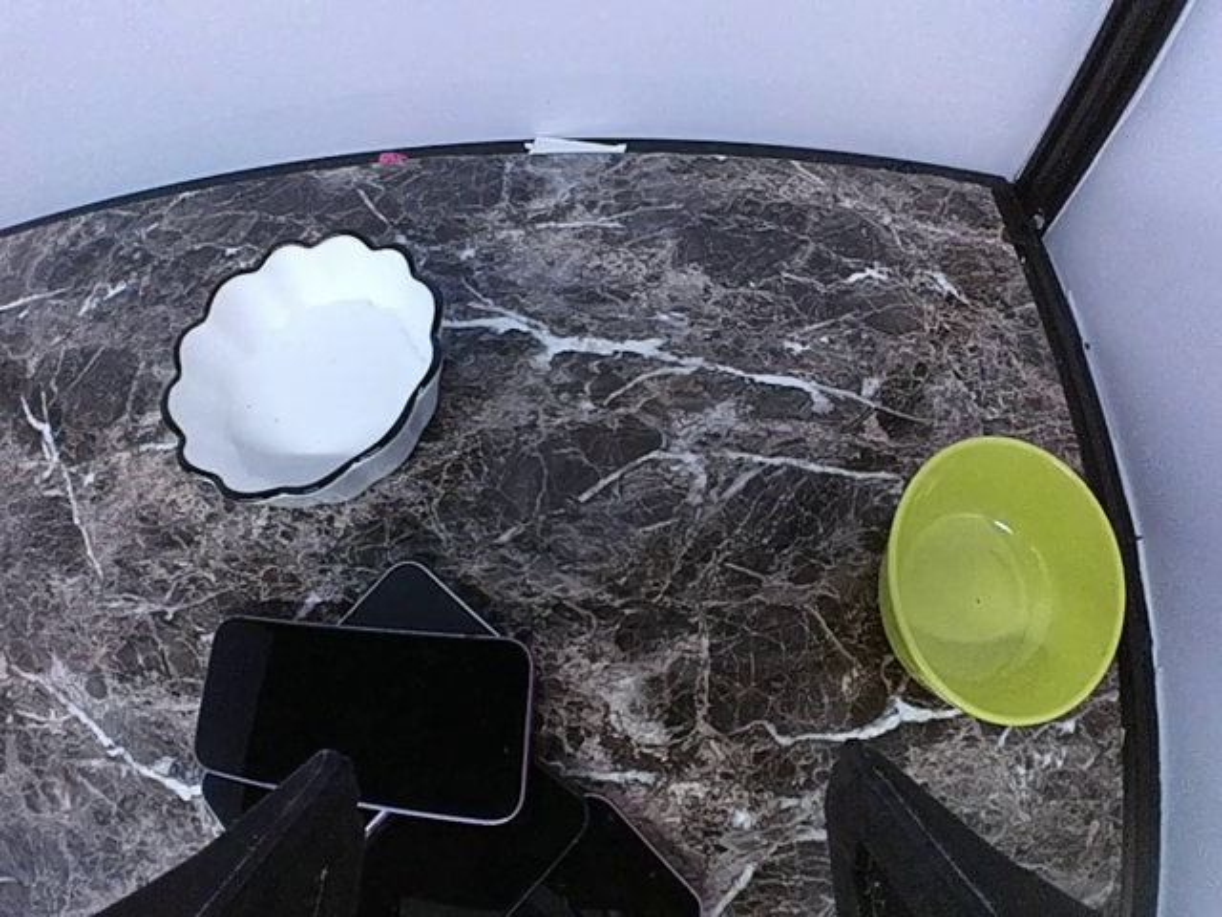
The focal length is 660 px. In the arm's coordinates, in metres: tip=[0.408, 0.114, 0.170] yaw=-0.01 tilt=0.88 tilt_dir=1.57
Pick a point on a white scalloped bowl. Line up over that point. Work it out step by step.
White scalloped bowl: at (302, 392)
Where the gripper would land: (603, 763)
Gap right in the picture ≈ -0.147 m
Gap up in the picture ≈ 0.164 m
Picture right, in the arm's axes = (cos(yaw), sin(yaw)) = (cos(-0.01), sin(-0.01)) = (1.000, -0.010)
Picture up, in the arm's axes = (-sin(yaw), cos(yaw)) = (0.010, 1.000)
Move = gap right × picture right + gap up × picture up = -0.147 × (1.000, -0.010) + 0.164 × (0.010, 1.000) = (-0.145, 0.165) m
Goal = tip + move = (0.408, 0.114) + (-0.145, 0.165) = (0.263, 0.279) m
Distance to move = √((-0.145)² + 0.165²) = 0.220 m
Lined up already (within 0.02 m)? 0.220 ≥ 0.02, so no
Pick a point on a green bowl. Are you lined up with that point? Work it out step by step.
Green bowl: at (1003, 572)
Where the gripper would land: (603, 763)
Gap right in the picture ≈ 0.178 m
Gap up in the picture ≈ 0.067 m
Picture right, in the arm's axes = (cos(yaw), sin(yaw)) = (cos(-0.01), sin(-0.01)) = (1.000, -0.010)
Picture up, in the arm's axes = (-sin(yaw), cos(yaw)) = (0.010, 1.000)
Move = gap right × picture right + gap up × picture up = 0.178 × (1.000, -0.010) + 0.067 × (0.010, 1.000) = (0.179, 0.065) m
Goal = tip + move = (0.408, 0.114) + (0.179, 0.065) = (0.587, 0.179) m
Distance to move = √(0.179² + 0.065²) = 0.190 m
Lined up (within 0.02 m)? 0.190 ≥ 0.02, so no
